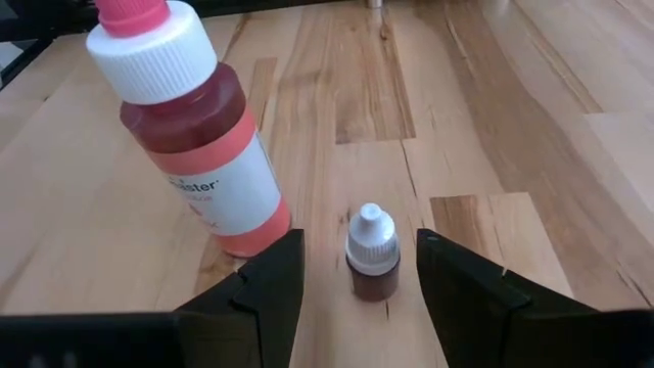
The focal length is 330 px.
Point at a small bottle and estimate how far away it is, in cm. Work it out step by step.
Pixel: (373, 245)
Endpoints: (347, 255), (399, 249)
Apparent span = sqrt((399 - 347)^2 + (255 - 249)^2) = 52 px
Physical span: about 1.6 cm
Depth = focal length * physical span / apparent span = 330 * 1.6 / 52 = 10.2 cm
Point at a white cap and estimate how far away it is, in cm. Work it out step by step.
Pixel: (155, 64)
Endpoints: (103, 72), (208, 37)
Apparent span = sqrt((208 - 103)^2 + (72 - 37)^2) = 111 px
Physical span: about 2.6 cm
Depth = focal length * physical span / apparent span = 330 * 2.6 / 111 = 7.7 cm
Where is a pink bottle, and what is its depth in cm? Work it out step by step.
Pixel: (187, 118)
Endpoints: (144, 148), (240, 84)
Apparent span = sqrt((240 - 144)^2 + (148 - 84)^2) = 115 px
Physical span: about 3.2 cm
Depth = focal length * physical span / apparent span = 330 * 3.2 / 115 = 9.2 cm
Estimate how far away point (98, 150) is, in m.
0.201
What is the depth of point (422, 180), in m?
0.159
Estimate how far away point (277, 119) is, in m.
0.200
